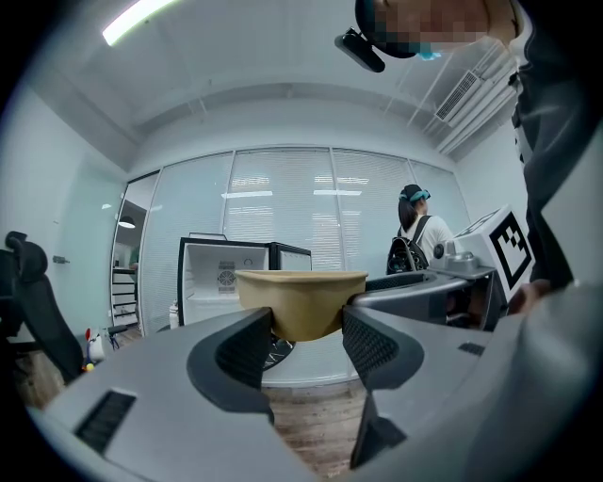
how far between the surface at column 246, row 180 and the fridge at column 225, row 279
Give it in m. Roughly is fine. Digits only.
1.0
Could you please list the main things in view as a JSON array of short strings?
["gripper jaws", "tan bowl", "open mini fridge", "office chair", "person with a backpack", "person leaning in at the upper right", "white block with a black and white marker", "glass partition with blinds", "ceiling light"]
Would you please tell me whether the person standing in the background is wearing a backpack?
Yes, a dark backpack.
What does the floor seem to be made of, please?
The floor seems to be made of wood or wood-look planks.
